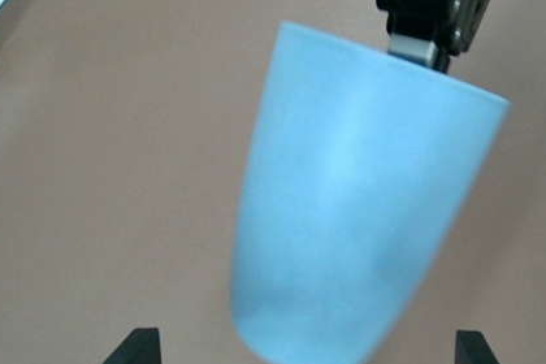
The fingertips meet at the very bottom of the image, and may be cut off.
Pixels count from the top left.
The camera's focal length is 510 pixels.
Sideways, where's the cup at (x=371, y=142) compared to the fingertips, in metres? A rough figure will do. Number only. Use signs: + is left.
-0.02

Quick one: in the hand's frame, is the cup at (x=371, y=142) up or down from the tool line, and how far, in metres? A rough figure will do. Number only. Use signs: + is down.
-0.07

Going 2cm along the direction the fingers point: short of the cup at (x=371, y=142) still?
yep

